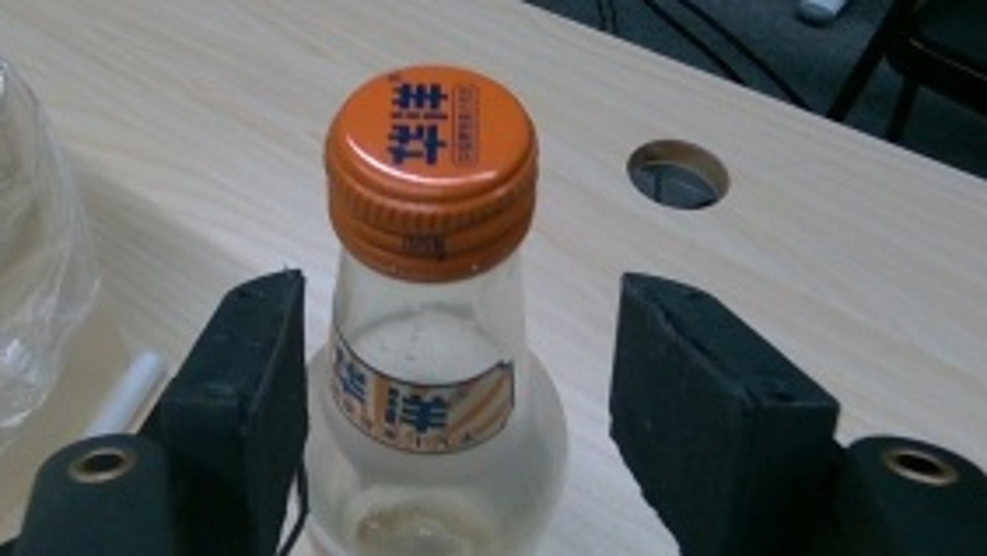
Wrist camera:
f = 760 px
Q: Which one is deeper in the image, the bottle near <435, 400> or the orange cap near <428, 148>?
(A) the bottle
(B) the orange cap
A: (A) the bottle
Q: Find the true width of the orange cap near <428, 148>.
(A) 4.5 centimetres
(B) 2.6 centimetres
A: (B) 2.6 centimetres
